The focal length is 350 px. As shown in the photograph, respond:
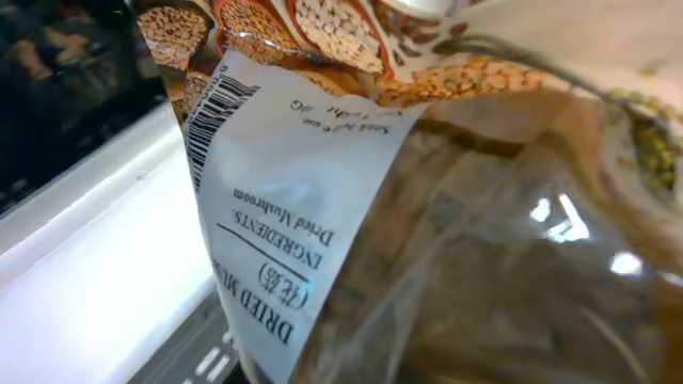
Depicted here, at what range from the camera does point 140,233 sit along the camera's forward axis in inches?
14.87

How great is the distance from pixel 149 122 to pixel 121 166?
0.177 feet

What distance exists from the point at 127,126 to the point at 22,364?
0.250 meters

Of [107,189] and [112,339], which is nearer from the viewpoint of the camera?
[107,189]

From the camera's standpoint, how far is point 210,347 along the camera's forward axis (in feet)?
1.154

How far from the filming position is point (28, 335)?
0.327 meters

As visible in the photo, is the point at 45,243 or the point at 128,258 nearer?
the point at 45,243

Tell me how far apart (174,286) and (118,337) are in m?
0.077

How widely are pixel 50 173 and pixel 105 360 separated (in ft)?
0.698

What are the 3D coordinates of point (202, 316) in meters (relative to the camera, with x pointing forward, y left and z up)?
(0.343, 0.139, -0.123)

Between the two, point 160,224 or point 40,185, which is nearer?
point 40,185

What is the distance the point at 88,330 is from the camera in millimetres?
366

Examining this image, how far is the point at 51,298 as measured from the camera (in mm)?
332

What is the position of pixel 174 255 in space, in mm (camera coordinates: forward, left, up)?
(418, 203, -76)

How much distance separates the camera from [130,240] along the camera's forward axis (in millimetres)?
372

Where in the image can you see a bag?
(481,245)

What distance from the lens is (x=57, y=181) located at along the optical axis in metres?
0.316

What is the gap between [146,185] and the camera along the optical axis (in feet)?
1.199
